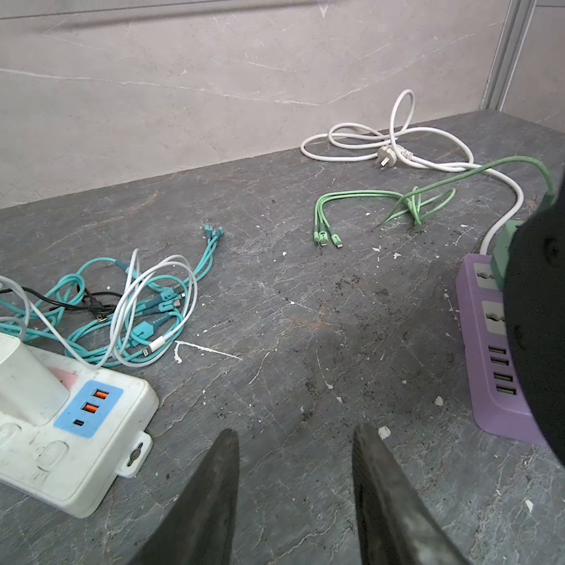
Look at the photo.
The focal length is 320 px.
<question>Robot, is the white power strip under 34 cm from your finger tips?
A: Yes
B: No</question>
<answer>A: Yes</answer>
